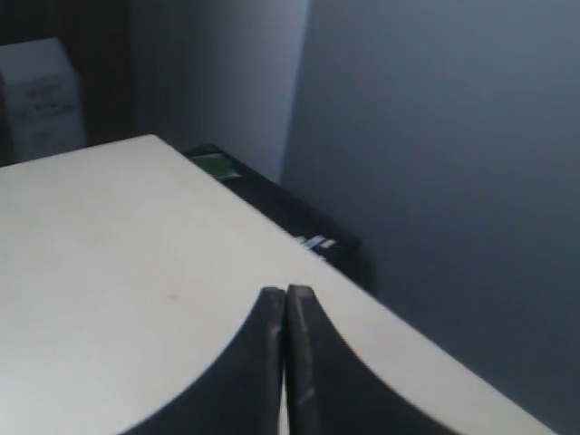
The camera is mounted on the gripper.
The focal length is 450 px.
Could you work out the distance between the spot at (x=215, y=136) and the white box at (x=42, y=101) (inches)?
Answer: 20.9 in
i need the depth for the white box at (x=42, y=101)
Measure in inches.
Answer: 53.9 in
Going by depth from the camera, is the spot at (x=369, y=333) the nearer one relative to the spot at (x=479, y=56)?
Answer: yes
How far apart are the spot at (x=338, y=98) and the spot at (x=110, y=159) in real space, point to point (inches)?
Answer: 17.9 in
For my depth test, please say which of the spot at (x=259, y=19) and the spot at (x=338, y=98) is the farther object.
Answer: the spot at (x=259, y=19)
